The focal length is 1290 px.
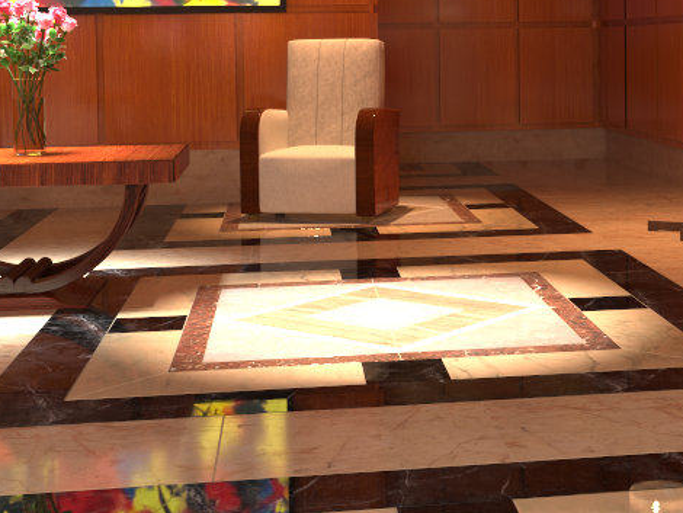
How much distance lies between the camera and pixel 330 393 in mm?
3568

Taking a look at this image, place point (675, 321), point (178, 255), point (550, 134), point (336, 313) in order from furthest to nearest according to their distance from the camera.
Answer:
point (550, 134), point (178, 255), point (336, 313), point (675, 321)

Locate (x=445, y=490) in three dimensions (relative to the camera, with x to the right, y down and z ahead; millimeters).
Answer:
(221, 487, 2779)

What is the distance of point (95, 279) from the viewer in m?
5.33

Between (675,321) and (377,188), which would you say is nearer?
(675,321)

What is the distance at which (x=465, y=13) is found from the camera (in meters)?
9.83

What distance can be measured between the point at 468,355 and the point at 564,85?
6.40 m

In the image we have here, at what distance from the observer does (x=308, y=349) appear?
13.4ft

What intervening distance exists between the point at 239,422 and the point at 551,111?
7.08 metres

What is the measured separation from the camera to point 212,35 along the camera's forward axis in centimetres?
763

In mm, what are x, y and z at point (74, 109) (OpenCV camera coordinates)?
(-1541, -860, 7667)

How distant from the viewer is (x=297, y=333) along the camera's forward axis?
4.30 metres

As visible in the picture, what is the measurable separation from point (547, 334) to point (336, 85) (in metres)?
3.30

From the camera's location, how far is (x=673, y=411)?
10.7ft

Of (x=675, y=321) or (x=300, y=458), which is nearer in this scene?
(x=300, y=458)

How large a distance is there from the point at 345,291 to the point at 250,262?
835mm

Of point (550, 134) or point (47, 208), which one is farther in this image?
point (550, 134)

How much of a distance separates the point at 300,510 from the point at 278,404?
30.9 inches

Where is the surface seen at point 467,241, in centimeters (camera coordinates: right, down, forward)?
(59, -7, 607)

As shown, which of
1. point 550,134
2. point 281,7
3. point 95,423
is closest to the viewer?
point 95,423

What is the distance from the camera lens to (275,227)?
22.1ft

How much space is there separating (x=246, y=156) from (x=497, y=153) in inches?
143

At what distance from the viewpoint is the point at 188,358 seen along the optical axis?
402 cm
